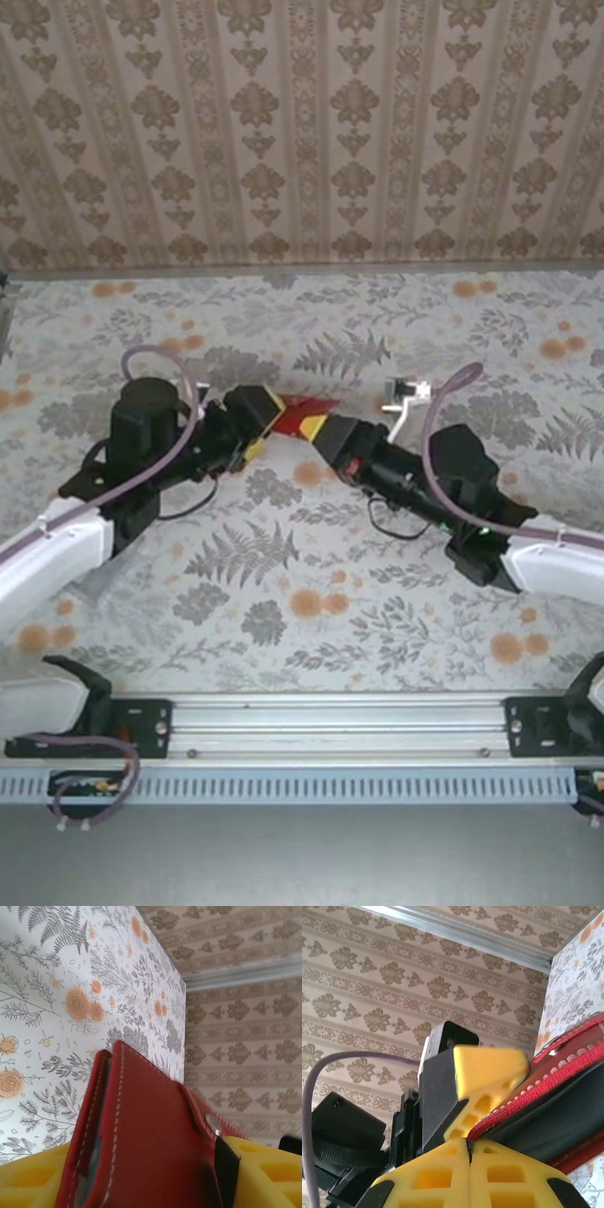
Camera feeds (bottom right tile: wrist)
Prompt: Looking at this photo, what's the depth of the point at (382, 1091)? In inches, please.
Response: roughly 25.5 inches

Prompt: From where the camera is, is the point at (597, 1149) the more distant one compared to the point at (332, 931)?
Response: no

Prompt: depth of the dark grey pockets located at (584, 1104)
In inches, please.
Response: roughly 3.2 inches

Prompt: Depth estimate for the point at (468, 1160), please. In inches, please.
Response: roughly 2.9 inches

